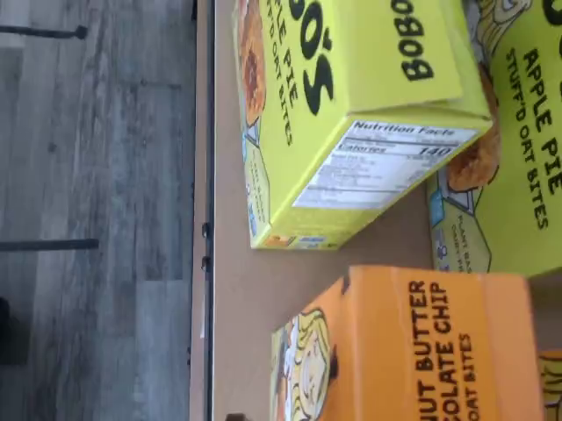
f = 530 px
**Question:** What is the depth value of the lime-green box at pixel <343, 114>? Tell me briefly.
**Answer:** I'd say 6.0 in.

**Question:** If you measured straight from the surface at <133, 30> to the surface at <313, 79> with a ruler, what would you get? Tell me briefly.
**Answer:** Best guess: 42.6 in.

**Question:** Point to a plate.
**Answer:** I don't see a plate.

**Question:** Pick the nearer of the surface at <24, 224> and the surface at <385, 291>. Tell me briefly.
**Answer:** The surface at <385, 291>, by the look of it.

